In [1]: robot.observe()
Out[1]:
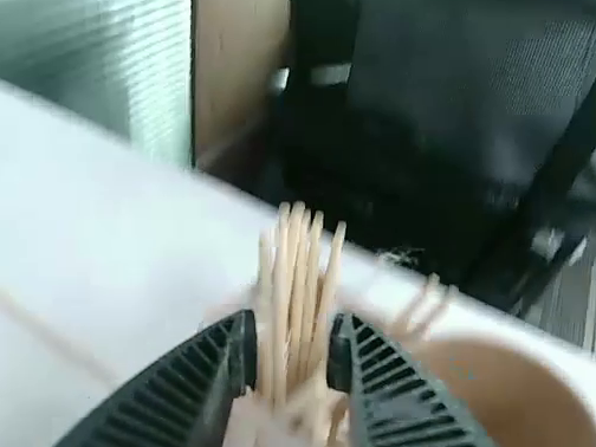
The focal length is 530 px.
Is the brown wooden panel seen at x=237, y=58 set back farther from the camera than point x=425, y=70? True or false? True.
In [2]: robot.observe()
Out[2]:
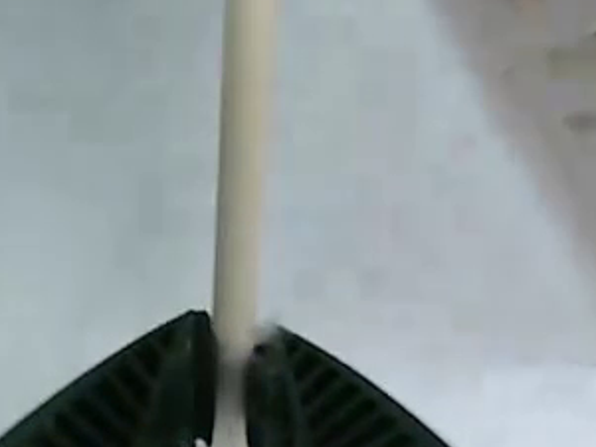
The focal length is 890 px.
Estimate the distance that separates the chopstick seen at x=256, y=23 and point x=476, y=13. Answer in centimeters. ~11.0 cm.
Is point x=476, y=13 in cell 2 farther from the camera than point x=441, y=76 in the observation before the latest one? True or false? False.
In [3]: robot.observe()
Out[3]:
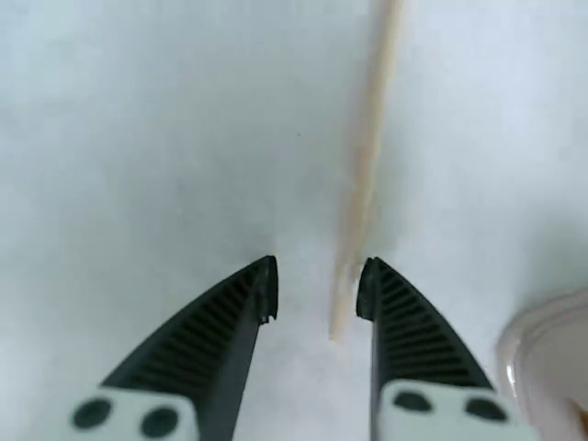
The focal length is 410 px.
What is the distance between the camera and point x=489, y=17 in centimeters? ~12.6 cm.
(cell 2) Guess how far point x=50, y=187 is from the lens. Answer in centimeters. ~21.1 cm.
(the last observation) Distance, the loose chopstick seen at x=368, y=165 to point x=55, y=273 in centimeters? ~10.5 cm.
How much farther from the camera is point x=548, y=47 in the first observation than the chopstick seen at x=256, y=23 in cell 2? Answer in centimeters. 44.3 cm.
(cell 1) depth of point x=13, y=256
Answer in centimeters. ~41.2 cm.
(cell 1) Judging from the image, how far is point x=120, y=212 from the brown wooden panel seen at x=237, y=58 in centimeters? ~67.6 cm.
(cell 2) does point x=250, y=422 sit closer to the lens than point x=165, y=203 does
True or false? True.
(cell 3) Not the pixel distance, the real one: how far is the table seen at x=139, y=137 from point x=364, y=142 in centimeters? ~6.9 cm.
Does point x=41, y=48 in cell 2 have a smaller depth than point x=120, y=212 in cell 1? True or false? True.
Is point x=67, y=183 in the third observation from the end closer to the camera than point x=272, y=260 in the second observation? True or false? False.
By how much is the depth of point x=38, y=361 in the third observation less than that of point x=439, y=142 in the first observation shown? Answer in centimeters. 58.2 cm.
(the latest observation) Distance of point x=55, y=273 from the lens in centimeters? ~13.2 cm.
